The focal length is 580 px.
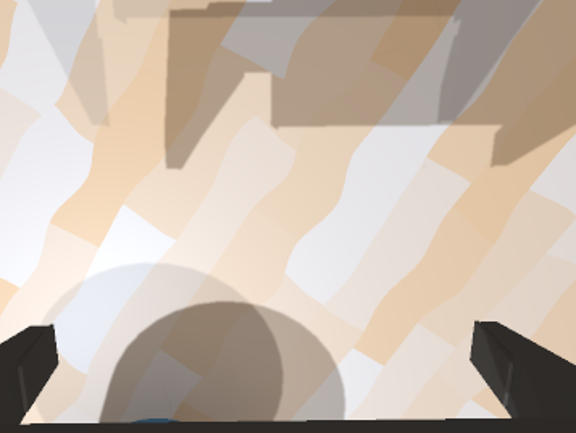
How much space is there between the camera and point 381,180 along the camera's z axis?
0.209m

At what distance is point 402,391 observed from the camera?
232mm

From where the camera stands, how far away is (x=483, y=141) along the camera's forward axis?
208mm

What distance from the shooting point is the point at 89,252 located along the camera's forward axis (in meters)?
0.208

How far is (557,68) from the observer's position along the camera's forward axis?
20.3 cm

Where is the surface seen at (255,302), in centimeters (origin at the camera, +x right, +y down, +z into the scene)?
(-1.2, 3.3, 21.8)

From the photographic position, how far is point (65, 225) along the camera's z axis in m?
0.205

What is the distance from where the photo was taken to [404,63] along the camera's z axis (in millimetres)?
199

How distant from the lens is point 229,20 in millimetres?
192

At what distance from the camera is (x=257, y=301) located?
21.8cm

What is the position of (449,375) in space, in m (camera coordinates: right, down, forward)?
(0.065, 0.064, 0.231)
